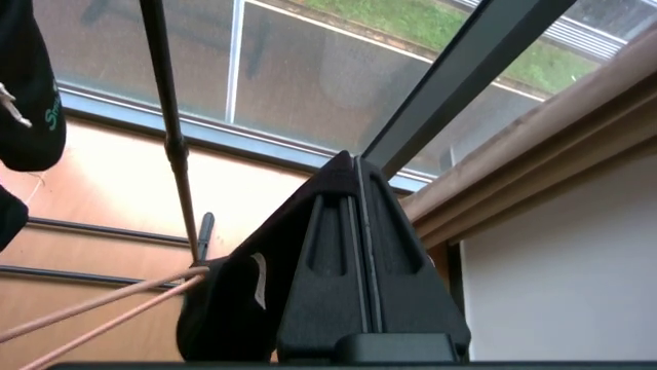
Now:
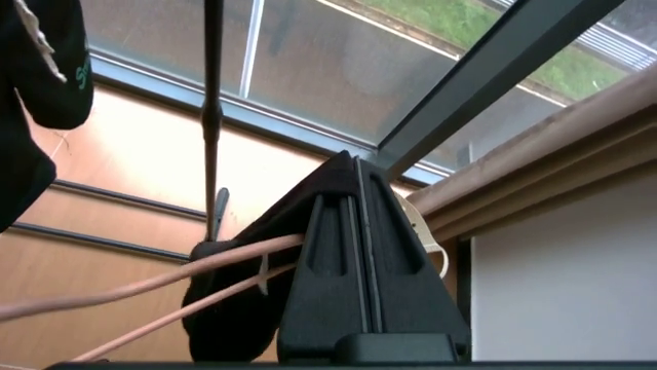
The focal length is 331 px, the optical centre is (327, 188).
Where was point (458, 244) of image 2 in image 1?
[448, 248]
